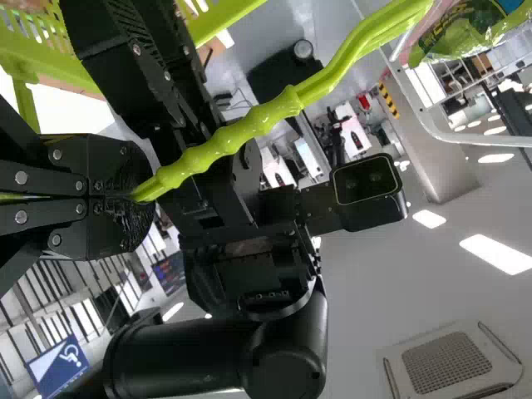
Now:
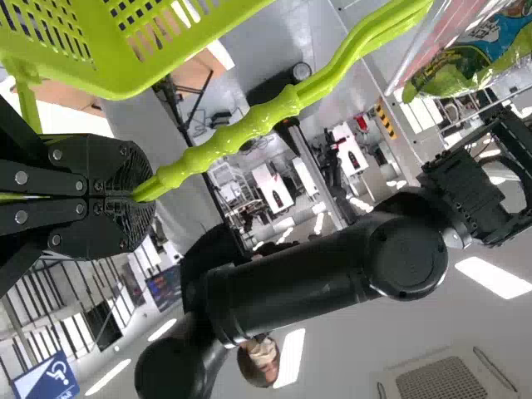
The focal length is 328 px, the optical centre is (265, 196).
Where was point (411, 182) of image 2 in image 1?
[414, 161]
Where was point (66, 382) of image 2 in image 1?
[78, 364]
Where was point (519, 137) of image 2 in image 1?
out of view
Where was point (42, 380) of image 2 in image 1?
[56, 362]
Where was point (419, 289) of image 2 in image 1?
moved
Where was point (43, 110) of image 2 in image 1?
[42, 94]
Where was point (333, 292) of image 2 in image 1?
moved
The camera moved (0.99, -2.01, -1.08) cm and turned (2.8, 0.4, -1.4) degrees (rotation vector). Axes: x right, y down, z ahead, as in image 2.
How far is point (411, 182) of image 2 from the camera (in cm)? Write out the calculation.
Same point in image 1: (414, 161)
Lens distortion: small
Without the rotation = (414, 161) rotated by (-2.8, -0.4, 1.4) degrees = (411, 181)
Disparity in y = 181 − 182 = -1 px, too small to triangulate
Depth ≈ 628.8 cm
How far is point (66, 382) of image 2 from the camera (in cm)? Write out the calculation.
Same point in image 1: (78, 364)
Lens distortion: small
Without the rotation = (78, 364) rotated by (-2.8, -0.4, 1.4) degrees = (66, 381)
Disparity in y = 381 − 382 = -1 px, too small to triangulate
Depth ≈ 395.0 cm
